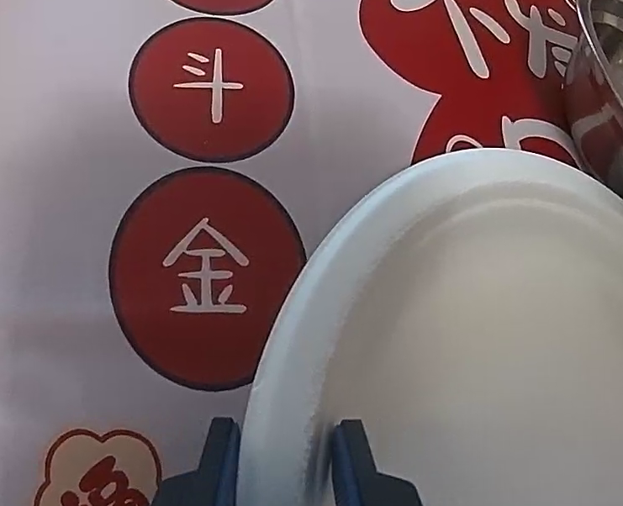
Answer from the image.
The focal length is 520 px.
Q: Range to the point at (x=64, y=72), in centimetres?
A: 14.8
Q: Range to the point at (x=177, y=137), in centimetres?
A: 15.1
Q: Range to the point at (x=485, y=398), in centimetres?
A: 14.8
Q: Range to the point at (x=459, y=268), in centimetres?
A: 15.5
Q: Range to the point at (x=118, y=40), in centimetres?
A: 15.9
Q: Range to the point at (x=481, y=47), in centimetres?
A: 22.1
